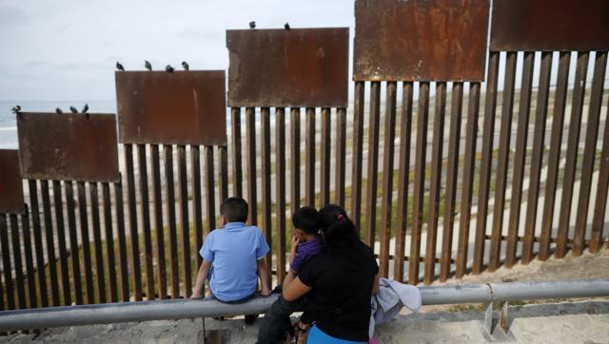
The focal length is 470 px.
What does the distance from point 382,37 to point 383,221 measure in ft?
5.53

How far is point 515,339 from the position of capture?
10.8 ft

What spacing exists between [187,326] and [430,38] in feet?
10.1

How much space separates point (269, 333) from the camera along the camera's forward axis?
9.96 feet

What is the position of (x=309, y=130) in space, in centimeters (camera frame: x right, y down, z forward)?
(5, -38, 427)

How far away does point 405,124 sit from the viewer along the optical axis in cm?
423

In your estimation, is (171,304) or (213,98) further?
(213,98)

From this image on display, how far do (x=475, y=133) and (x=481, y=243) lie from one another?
1.09 metres

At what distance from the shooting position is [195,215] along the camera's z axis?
14.5 feet

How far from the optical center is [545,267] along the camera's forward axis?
178 inches

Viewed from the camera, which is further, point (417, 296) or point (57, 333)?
point (57, 333)

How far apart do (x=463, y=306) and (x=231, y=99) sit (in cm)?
278

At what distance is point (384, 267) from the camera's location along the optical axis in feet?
15.0

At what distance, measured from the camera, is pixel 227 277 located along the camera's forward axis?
309 centimetres

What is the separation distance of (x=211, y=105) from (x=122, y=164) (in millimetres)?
17834

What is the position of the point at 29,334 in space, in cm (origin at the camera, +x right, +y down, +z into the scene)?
(-268, 159, 457)

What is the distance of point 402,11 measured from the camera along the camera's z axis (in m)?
3.97

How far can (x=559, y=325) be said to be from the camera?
135 inches

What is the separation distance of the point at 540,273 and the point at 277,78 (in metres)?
3.08

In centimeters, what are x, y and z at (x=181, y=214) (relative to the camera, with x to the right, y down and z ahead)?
(-119, 41, 454)

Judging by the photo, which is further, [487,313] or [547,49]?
[547,49]
